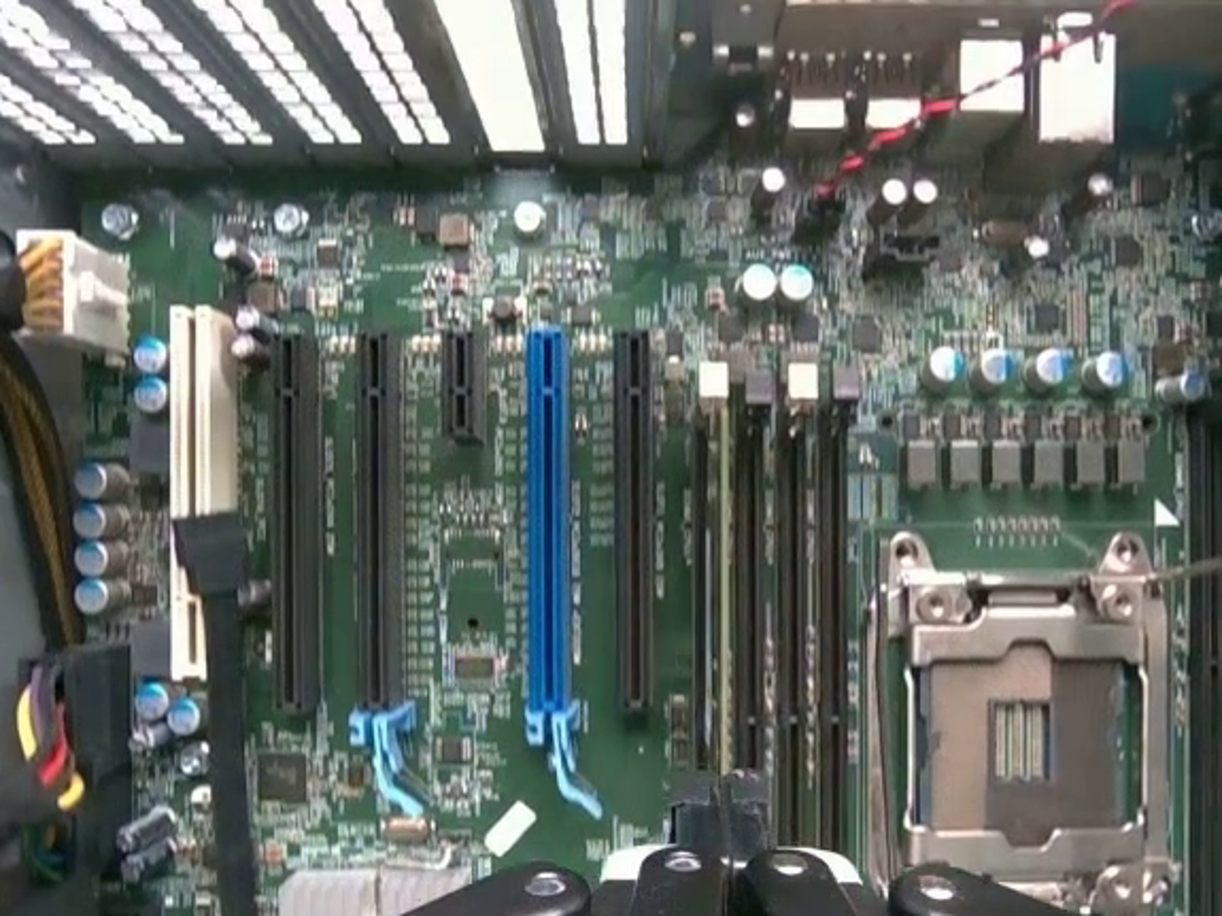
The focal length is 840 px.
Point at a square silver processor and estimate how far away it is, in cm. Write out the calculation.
Pixel: (1033, 668)
Opposite edges: (907, 734), (1166, 724)
Apparent span = √((1166 - 907)² + (734 - 724)²) = 259 px
Actual span ≈ 6.6 cm
Depth = focal length · actual span / apparent span = 840 · 6.6 / 259 = 21.4 cm
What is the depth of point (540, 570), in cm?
19.8
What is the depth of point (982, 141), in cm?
19.5
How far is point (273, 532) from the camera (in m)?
0.200
